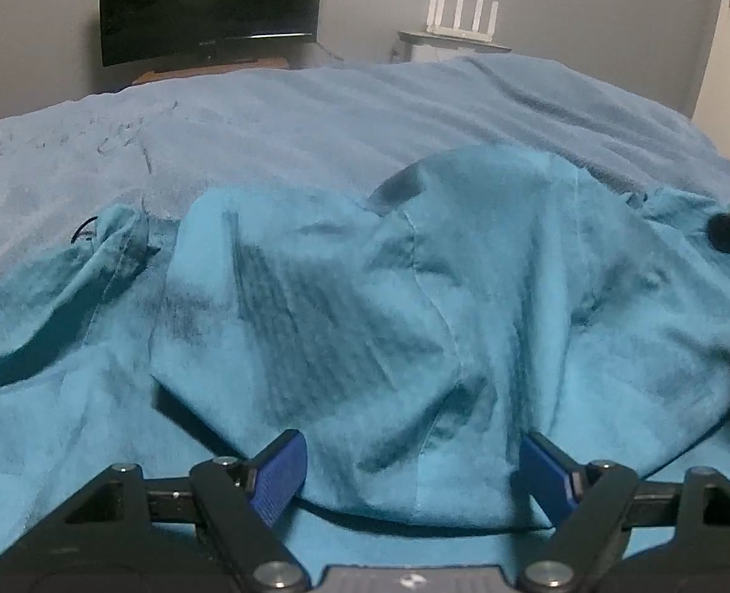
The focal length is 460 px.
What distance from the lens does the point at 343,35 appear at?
1554 millimetres

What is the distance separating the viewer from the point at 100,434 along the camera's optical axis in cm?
17.2

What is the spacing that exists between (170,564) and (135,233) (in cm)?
20.0

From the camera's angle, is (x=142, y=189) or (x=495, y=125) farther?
(x=495, y=125)

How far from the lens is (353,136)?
0.516 metres

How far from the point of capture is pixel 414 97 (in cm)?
65.0

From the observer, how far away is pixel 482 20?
1590mm

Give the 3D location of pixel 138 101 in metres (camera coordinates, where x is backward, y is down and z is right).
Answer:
(-0.599, -0.301, -0.351)

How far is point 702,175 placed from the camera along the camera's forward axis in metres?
0.483

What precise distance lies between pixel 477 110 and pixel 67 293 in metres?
0.600

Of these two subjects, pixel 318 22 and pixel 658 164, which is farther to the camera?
pixel 318 22

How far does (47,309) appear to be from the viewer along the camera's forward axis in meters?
0.178

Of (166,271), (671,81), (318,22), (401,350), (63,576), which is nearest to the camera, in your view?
(63,576)

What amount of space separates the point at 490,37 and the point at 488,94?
1.164 meters

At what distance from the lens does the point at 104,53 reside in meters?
1.278

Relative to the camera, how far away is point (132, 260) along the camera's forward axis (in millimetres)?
220

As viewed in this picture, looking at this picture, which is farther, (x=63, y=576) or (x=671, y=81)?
(x=671, y=81)

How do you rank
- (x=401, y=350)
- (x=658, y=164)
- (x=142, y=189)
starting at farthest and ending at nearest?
1. (x=658, y=164)
2. (x=142, y=189)
3. (x=401, y=350)

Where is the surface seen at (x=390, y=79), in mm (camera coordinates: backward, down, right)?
(-735, -375, 37)

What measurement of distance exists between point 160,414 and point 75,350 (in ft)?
0.211

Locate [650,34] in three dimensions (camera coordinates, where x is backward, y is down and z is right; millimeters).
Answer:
(-1694, -1354, 1360)

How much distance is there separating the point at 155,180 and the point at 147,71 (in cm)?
143.9

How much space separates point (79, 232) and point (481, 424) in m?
0.321
